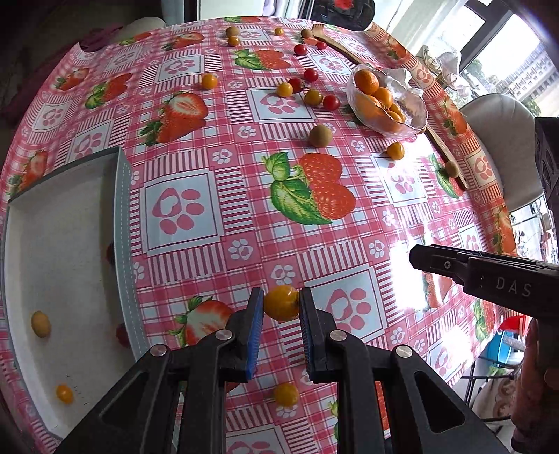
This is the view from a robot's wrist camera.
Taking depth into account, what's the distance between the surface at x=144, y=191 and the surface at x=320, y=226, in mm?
170 mm
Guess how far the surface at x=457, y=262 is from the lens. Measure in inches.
4.0 in
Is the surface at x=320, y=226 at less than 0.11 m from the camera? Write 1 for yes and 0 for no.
0
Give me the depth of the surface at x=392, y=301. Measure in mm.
190 mm
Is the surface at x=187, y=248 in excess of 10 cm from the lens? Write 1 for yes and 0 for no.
1
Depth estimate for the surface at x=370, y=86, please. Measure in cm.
21.4 cm
